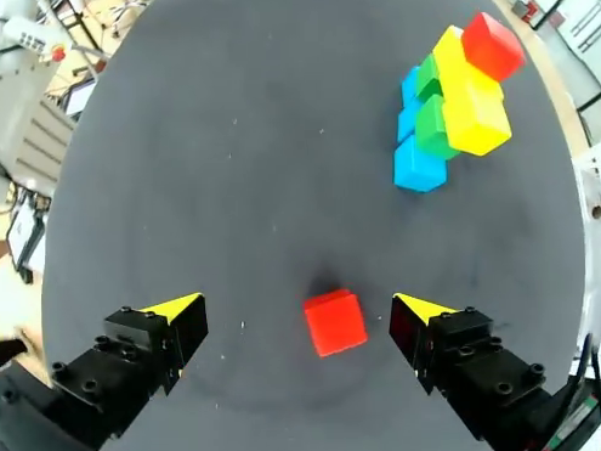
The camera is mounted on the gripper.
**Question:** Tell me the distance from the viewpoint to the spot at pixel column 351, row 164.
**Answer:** Depth: 18.2 centimeters.

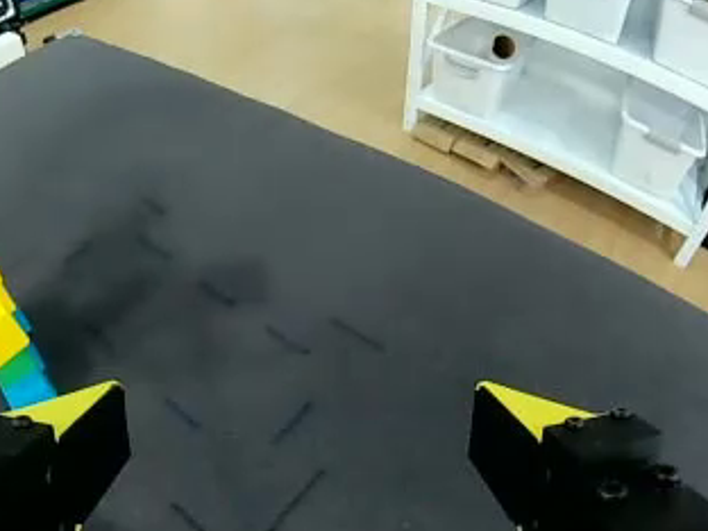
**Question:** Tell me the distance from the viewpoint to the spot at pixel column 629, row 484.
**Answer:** Depth: 6.2 centimeters.

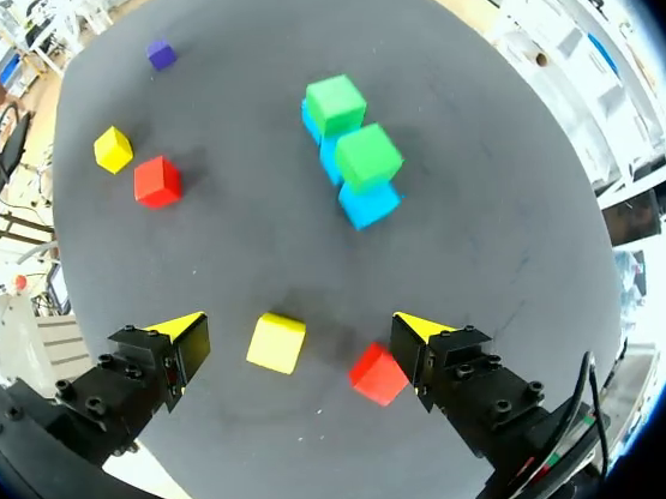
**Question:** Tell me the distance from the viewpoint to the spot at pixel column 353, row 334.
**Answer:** Depth: 18.0 centimeters.

